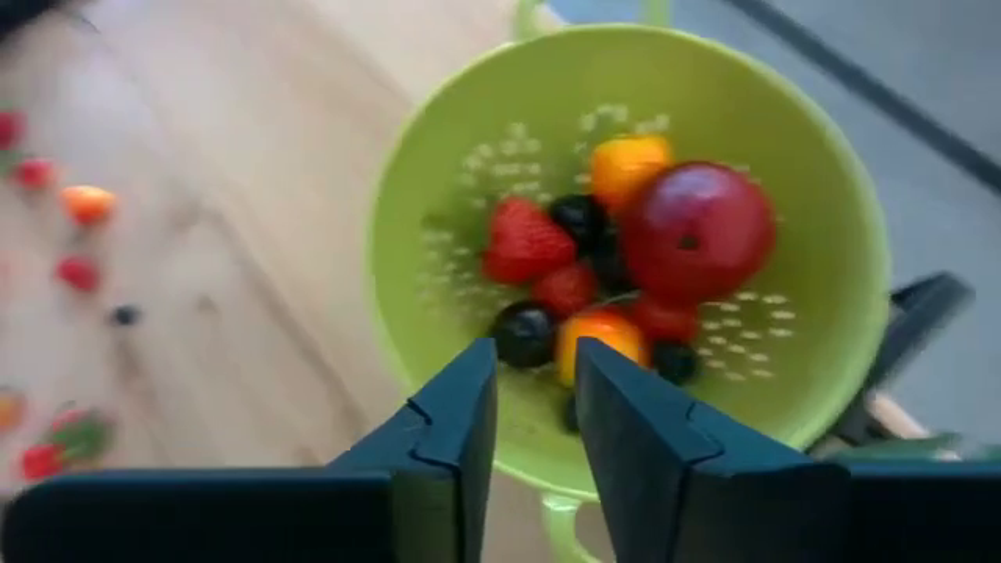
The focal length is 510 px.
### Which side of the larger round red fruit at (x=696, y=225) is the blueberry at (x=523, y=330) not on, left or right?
right

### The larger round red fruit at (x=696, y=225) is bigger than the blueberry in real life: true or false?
true

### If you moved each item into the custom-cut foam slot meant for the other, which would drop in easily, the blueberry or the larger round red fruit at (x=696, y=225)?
the blueberry

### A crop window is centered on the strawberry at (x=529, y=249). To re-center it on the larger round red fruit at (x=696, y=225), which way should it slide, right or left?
right

